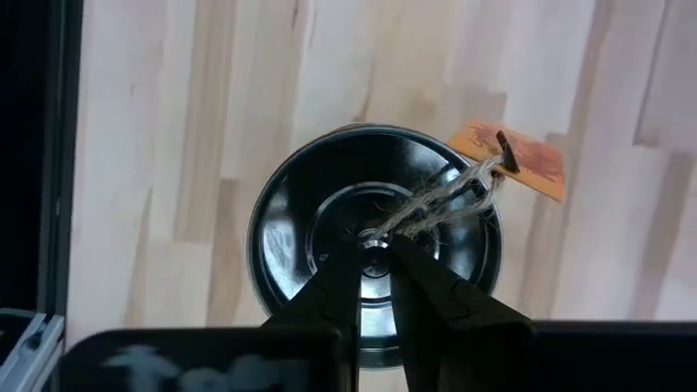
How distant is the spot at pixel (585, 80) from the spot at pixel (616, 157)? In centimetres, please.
About 5.4 cm

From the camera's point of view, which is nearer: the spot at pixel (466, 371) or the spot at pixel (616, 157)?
The spot at pixel (466, 371)

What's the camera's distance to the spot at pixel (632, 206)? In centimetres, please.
About 22.8 cm

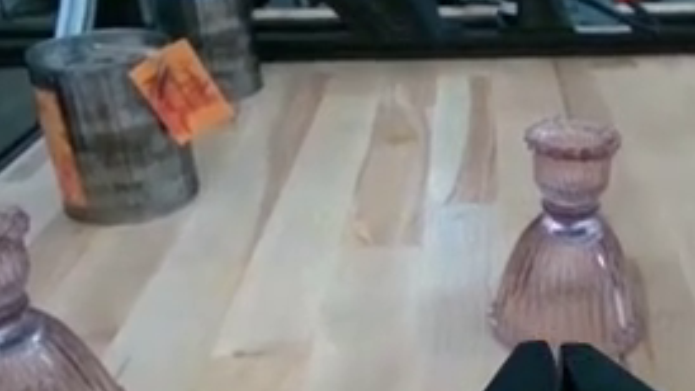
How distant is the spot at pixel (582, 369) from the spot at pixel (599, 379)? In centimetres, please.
About 0.4 cm

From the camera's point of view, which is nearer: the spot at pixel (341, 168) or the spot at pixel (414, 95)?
The spot at pixel (341, 168)

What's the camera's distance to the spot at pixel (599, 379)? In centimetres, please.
About 8.8 cm

